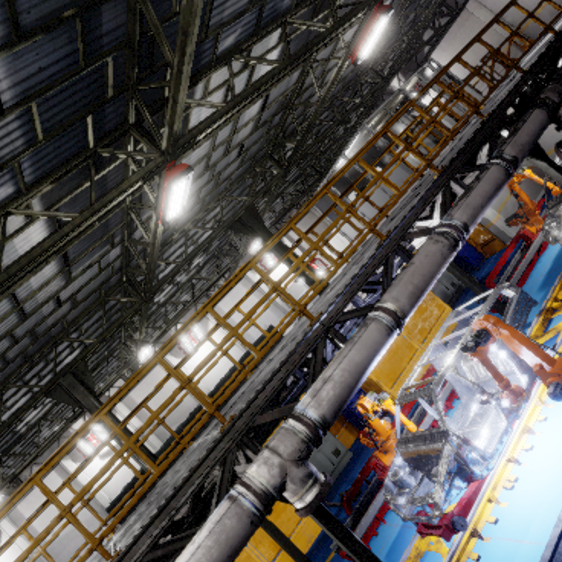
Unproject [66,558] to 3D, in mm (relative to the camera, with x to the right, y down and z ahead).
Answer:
(-11151, 14287, 24532)

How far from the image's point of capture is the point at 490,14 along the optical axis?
83.8 feet

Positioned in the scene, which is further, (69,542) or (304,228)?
(304,228)

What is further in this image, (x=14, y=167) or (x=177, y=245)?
(x=177, y=245)

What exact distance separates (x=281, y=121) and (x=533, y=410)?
12110 millimetres

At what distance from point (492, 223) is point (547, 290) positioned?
628 cm

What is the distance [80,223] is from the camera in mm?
7767

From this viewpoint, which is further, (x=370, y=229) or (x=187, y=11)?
(x=370, y=229)

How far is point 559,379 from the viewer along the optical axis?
7.31 metres

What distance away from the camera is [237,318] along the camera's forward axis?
1278 inches

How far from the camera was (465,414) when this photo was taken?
10669 millimetres

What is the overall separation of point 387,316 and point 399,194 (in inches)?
107

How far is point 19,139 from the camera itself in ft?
22.1

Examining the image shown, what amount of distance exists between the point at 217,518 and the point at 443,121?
62.8 ft

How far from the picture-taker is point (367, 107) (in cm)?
2429

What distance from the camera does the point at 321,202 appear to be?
38.3 m

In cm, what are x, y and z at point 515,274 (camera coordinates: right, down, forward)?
(663, -23, 1498)

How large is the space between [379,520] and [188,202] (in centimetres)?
1029

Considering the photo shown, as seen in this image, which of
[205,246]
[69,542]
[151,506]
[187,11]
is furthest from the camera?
[69,542]

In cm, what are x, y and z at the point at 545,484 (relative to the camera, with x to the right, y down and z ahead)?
(392, 305, 799)

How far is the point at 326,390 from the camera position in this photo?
6341mm

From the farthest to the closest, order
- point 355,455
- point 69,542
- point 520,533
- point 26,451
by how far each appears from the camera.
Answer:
point 69,542
point 26,451
point 355,455
point 520,533

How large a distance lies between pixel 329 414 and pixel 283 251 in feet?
38.1
